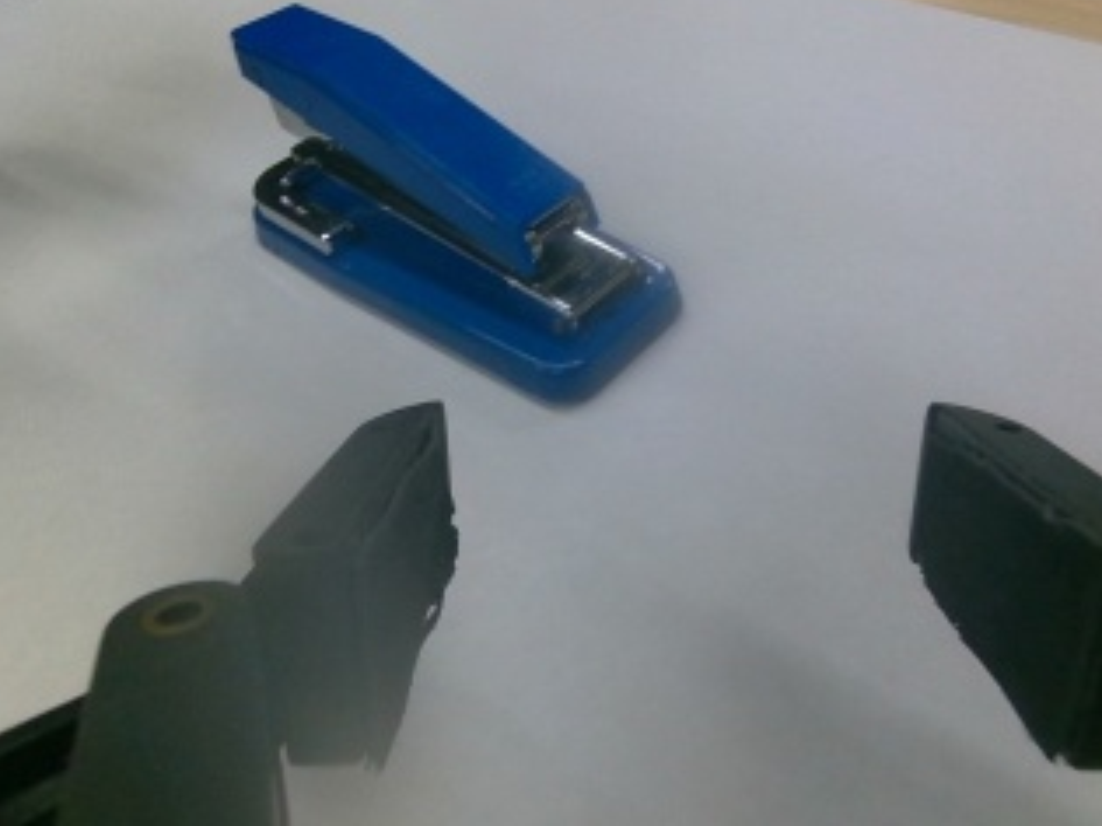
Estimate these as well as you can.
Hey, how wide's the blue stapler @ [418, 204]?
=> About 2.3 in across.
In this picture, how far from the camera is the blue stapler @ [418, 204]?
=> Roughly 7.8 in.
